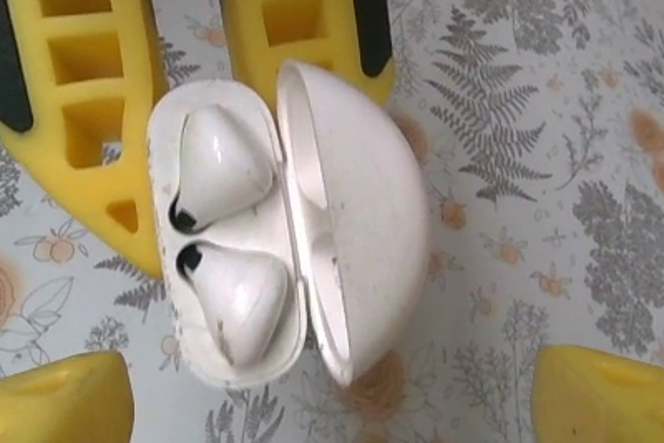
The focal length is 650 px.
In the gripper's camera frame: up or down to point at the charging case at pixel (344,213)? Up.
How far must I push the gripper forward so the fingertips line up with the earbud at pixel (241,284), in cm? 0.5cm.
Hey, is the hand aimed at the earbud at pixel (241,284) to within about 4cm? Yes.
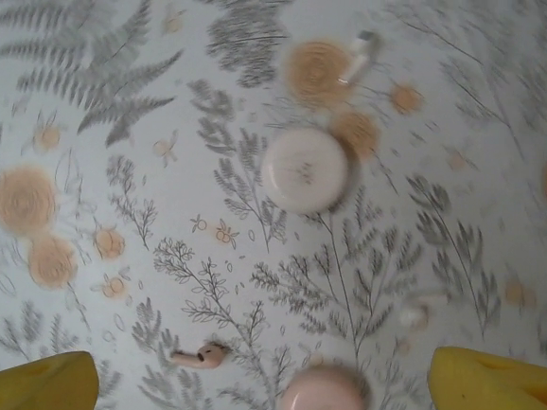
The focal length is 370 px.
In the gripper's camera frame: up or down to point at the pale pink disc? Down.
How far must I push the gripper forward so the fingertips line up with the pale pink disc, in cm? 7.8cm.
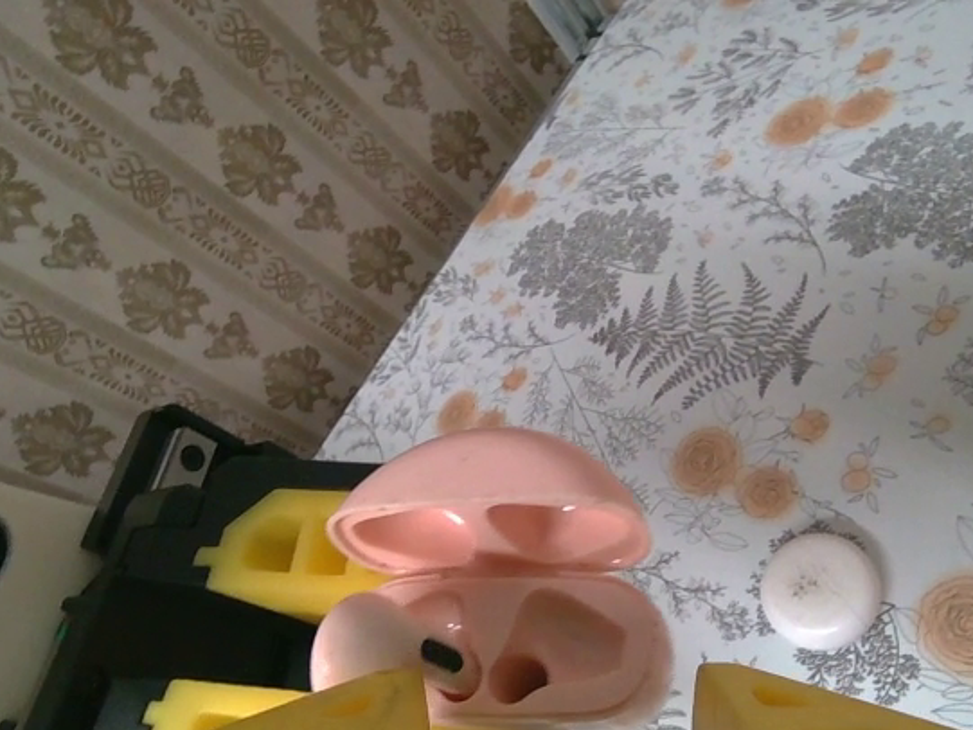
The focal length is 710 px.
In the gripper's camera frame: up or down to point at the case at pixel (500,529)? Up.
How far must I push the gripper forward so the fingertips line up with the case at pixel (500,529), in cm? 1.4cm.
